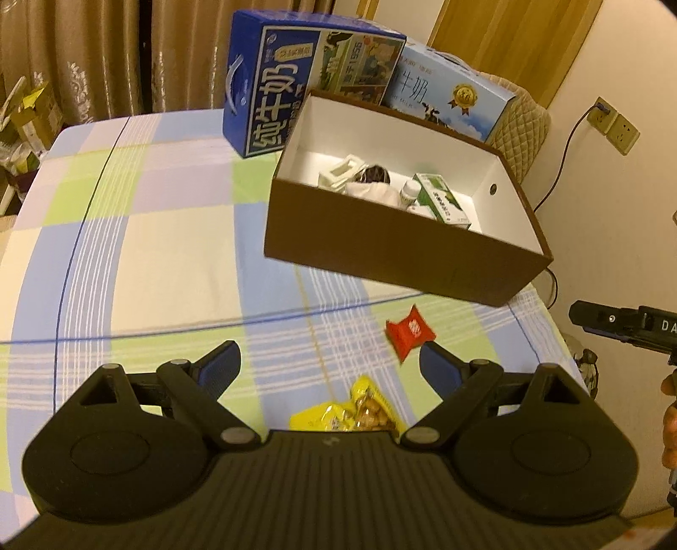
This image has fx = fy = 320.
Is the surface at (585, 263) in front of the surface at (91, 168), as seen from the camera? True or false?

False

Is the surface at (579, 276) in front of the surface at (273, 94), as seen from the camera? True or false?

False

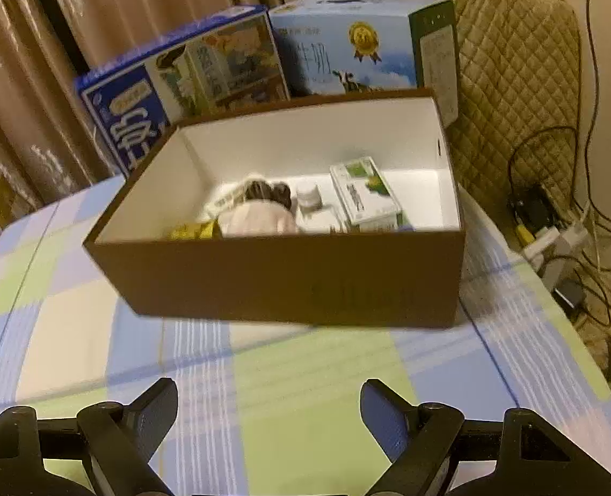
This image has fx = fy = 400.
Is the surface at (371, 309) in front of the surface at (595, 186), as seen from the camera? True or false?

True

Is the surface at (492, 116) in front of the surface at (74, 384), as seen from the camera? True or false?

False

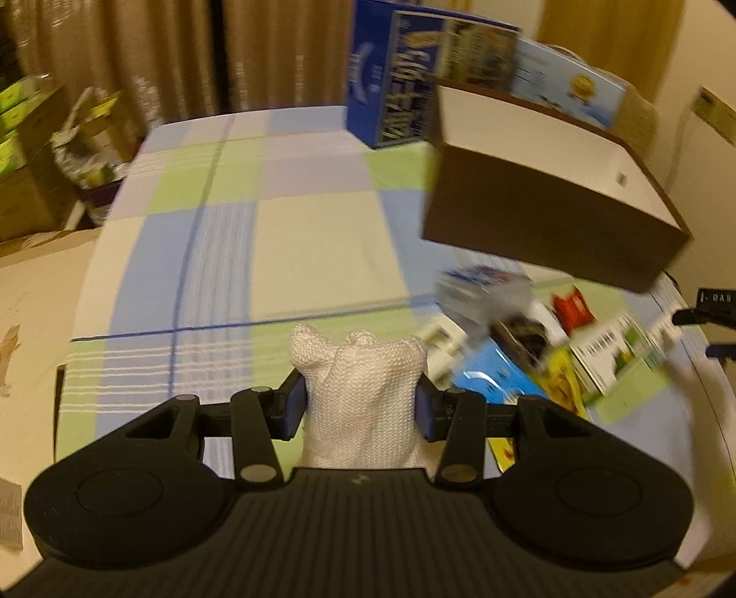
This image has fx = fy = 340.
Is the surface at (216, 16) in front of the surface at (219, 281), as seen from the camera? True or false?

False

Is the surface at (266, 18) in front of the surface at (342, 263), as seen from the camera? True or false?

False

